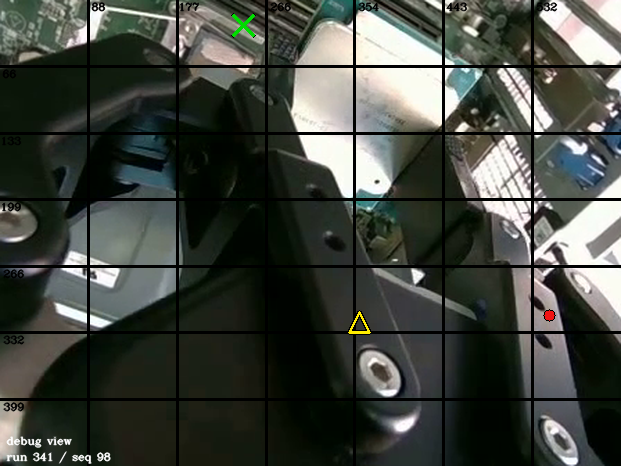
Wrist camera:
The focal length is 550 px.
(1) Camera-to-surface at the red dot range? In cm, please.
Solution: 10.0
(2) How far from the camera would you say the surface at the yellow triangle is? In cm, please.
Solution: 7.3
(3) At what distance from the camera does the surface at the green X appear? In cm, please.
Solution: 33.7
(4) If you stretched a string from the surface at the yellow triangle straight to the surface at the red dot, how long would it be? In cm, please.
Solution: 4.6
